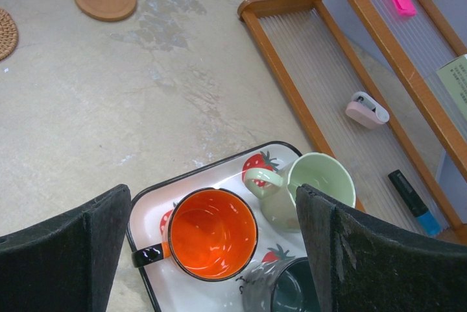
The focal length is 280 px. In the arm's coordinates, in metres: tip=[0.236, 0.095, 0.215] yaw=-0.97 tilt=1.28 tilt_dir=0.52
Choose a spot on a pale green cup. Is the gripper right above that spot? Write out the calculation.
Pale green cup: at (316, 170)
Going straight down, the gripper lands at: (170, 234)
Error right in the image ≈ 0.167 m
Error up in the image ≈ 0.074 m
Image right, in the arm's axes = (cos(yaw), sin(yaw)) = (cos(-0.97), sin(-0.97)) = (0.565, -0.825)
Image up, in the arm's axes = (-sin(yaw), cos(yaw)) = (0.825, 0.565)
Move = error right · image right + error up · image up = 0.167 · (0.565, -0.825) + 0.074 · (0.825, 0.565) = (0.155, -0.096) m
Goal = tip + move = (0.236, 0.095) + (0.155, -0.096) = (0.391, -0.001) m
Length of the move = √(0.155² + (-0.096)²) = 0.182 m
Lined up (within 0.02 m)? 0.182 ≥ 0.02, so no
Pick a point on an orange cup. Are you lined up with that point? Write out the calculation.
Orange cup: at (211, 232)
Going straight down, the gripper lands at: (170, 234)
Error right in the image ≈ 0.050 m
Error up in the image ≈ 0.004 m
Image right, in the arm's axes = (cos(yaw), sin(yaw)) = (cos(-0.97), sin(-0.97)) = (0.565, -0.825)
Image up, in the arm's axes = (-sin(yaw), cos(yaw)) = (0.825, 0.565)
Move = error right · image right + error up · image up = 0.050 · (0.565, -0.825) + 0.004 · (0.825, 0.565) = (0.032, -0.039) m
Goal = tip + move = (0.236, 0.095) + (0.032, -0.039) = (0.268, 0.056) m
Length of the move = √(0.032² + (-0.039)²) = 0.050 m
Lined up (within 0.02 m)? 0.050 ≥ 0.02, so no
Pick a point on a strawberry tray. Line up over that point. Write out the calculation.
Strawberry tray: at (179, 292)
Going straight down, the gripper lands at: (170, 234)
Error right in the image ≈ 0.015 m
Error up in the image ≈ -0.063 m
Image right, in the arm's axes = (cos(yaw), sin(yaw)) = (cos(-0.97), sin(-0.97)) = (0.565, -0.825)
Image up, in the arm's axes = (-sin(yaw), cos(yaw)) = (0.825, 0.565)
Move = error right · image right + error up · image up = 0.015 · (0.565, -0.825) + (-0.063) · (0.825, 0.565) = (-0.044, -0.048) m
Goal = tip + move = (0.236, 0.095) + (-0.044, -0.048) = (0.192, 0.047) m
Length of the move = √((-0.044)² + (-0.048)²) = 0.065 m
Lined up before moving (within 0.02 m)? 0.065 ≥ 0.02, so no
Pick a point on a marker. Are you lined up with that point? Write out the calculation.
Marker: at (416, 205)
Going straight down, the gripper lands at: (170, 234)
Error right in the image ≈ 0.365 m
Error up in the image ≈ 0.051 m
Image right, in the arm's axes = (cos(yaw), sin(yaw)) = (cos(-0.97), sin(-0.97)) = (0.565, -0.825)
Image up, in the arm's axes = (-sin(yaw), cos(yaw)) = (0.825, 0.565)
Move = error right · image right + error up · image up = 0.365 · (0.565, -0.825) + 0.051 · (0.825, 0.565) = (0.248, -0.272) m
Goal = tip + move = (0.236, 0.095) + (0.248, -0.272) = (0.484, -0.177) m
Length of the move = √(0.248² + (-0.272)²) = 0.368 m
Lined up (within 0.02 m)? 0.368 ≥ 0.02, so no
